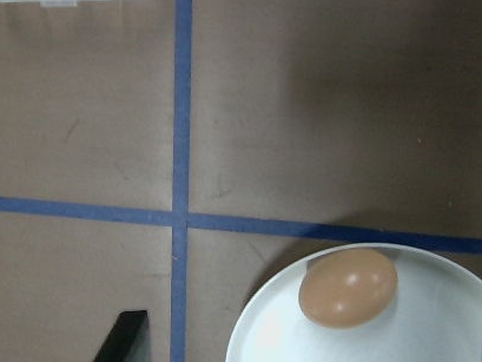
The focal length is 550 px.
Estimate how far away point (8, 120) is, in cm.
33.5
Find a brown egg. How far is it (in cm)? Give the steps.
Pixel: (347, 289)
Endpoints: (301, 287), (396, 287)
Size in pixels = 396 - 301 = 95 px
Physical size ≈ 5.3 cm
Depth = focal length * physical size / size in pixels = 550 * 5.3 / 95 = 30.7 cm
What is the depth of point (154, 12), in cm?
31.1
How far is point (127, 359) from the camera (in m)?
0.122
